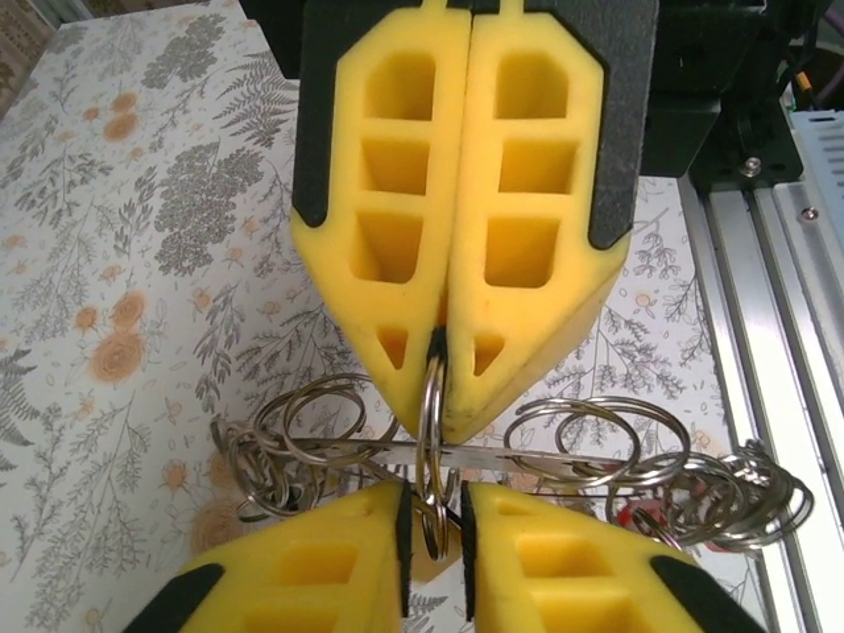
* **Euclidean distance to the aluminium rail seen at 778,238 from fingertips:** 36.1 cm
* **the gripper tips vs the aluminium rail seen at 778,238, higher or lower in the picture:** lower
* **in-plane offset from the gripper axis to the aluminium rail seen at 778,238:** 23.8 cm right; 3.1 cm down
